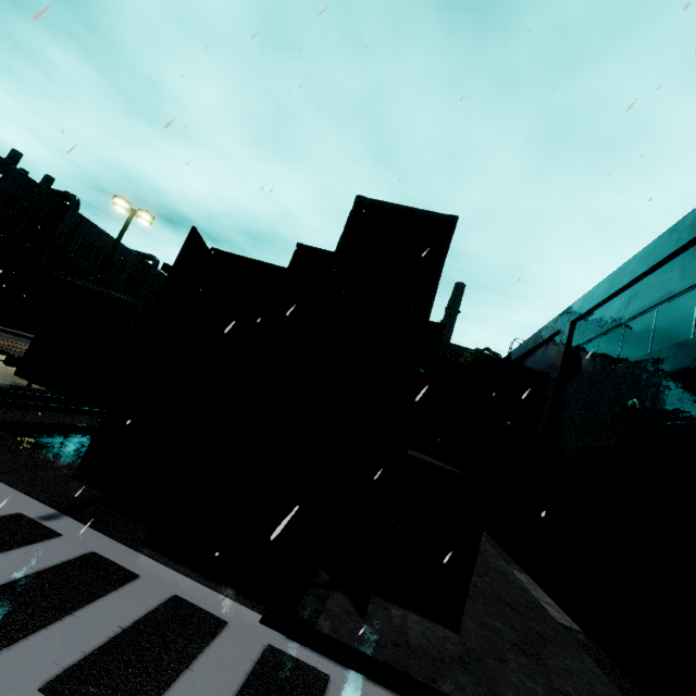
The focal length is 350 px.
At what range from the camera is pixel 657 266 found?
10.3 m

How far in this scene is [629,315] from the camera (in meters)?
11.2

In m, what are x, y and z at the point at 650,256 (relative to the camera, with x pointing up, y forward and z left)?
(2.79, 10.58, -9.21)

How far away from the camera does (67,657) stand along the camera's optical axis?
325 cm

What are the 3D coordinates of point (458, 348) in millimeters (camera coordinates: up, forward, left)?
(-41, 26469, -8396)

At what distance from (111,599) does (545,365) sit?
60.0 ft

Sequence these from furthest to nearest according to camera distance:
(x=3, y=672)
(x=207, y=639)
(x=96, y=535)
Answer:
(x=96, y=535)
(x=207, y=639)
(x=3, y=672)

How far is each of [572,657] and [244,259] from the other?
10.1 metres

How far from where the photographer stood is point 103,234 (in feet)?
146

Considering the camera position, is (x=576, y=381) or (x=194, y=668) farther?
(x=576, y=381)

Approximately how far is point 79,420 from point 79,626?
1023cm

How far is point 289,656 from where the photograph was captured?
14.1 ft

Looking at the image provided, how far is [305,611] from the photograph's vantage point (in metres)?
4.84

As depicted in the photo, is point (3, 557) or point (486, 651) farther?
point (486, 651)

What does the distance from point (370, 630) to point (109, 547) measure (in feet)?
13.2

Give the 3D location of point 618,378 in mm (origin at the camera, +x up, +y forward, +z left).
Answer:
(-950, 10672, -8287)

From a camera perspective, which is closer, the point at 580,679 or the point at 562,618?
the point at 580,679

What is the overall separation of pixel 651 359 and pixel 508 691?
8.77 metres

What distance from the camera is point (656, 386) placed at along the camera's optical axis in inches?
350

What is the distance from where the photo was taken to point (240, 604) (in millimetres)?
4965

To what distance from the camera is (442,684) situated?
14.4ft

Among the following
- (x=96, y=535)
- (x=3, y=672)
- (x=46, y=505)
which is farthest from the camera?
(x=46, y=505)

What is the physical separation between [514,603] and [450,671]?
15.6 feet
